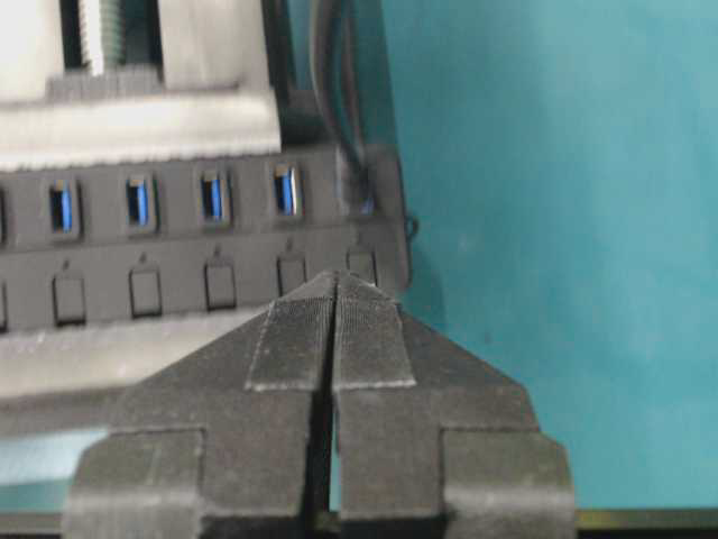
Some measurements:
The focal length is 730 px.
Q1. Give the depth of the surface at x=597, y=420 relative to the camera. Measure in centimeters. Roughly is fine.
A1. Maybe 27 centimeters.

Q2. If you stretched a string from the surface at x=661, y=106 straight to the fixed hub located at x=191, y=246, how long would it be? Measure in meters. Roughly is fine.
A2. They're about 0.20 meters apart.

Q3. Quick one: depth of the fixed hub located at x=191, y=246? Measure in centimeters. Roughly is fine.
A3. Roughly 21 centimeters.

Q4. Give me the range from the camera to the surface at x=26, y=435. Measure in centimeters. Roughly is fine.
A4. It's 21 centimeters away.

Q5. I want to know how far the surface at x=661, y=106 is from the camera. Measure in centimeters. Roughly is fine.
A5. I'd say 29 centimeters.

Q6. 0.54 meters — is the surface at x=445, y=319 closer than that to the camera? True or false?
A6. True.

